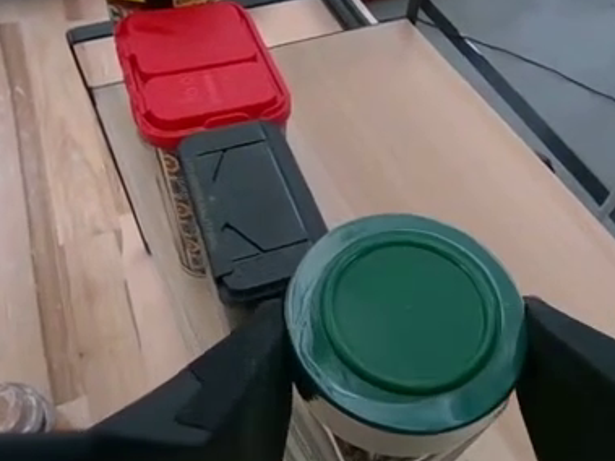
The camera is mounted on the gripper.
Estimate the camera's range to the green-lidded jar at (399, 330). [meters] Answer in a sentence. The camera is 0.090 metres from the green-lidded jar at (399, 330).
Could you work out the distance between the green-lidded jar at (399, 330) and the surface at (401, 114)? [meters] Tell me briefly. Roughly 0.215 metres in a straight line.
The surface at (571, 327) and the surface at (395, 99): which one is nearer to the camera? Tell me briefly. The surface at (571, 327).
